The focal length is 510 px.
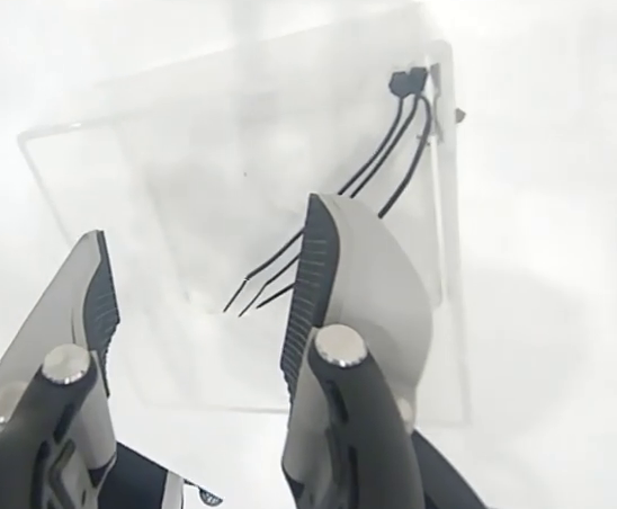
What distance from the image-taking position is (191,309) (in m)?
0.175

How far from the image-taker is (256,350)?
0.598ft

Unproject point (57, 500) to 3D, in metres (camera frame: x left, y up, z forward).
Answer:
(0.036, -0.035, 0.067)

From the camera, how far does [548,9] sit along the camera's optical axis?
4.63 inches

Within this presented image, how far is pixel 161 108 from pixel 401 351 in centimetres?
9.2

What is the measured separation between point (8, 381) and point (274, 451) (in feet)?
0.495

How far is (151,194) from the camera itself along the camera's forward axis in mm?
152

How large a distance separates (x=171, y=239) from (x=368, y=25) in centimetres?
8.6

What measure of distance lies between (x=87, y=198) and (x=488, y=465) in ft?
0.547

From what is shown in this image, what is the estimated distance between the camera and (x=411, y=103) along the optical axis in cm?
13.0

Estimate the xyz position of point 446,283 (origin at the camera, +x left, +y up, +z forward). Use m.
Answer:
(-0.037, -0.008, 0.157)

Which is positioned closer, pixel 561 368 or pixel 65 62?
pixel 65 62

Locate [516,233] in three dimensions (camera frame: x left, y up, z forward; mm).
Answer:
(-52, 6, 147)

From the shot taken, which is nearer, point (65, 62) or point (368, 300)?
point (368, 300)

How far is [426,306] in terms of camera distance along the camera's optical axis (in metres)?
0.096

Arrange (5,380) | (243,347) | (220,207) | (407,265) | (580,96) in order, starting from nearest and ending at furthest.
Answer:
1. (5,380)
2. (407,265)
3. (580,96)
4. (220,207)
5. (243,347)

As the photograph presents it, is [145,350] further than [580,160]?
Yes

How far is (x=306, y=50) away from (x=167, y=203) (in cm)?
6.2

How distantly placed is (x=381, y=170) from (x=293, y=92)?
0.102ft

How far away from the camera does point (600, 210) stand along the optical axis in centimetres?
14.2

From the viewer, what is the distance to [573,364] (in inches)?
6.62

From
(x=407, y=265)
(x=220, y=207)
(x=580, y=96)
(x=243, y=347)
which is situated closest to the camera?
(x=407, y=265)

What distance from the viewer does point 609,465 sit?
0.189 m
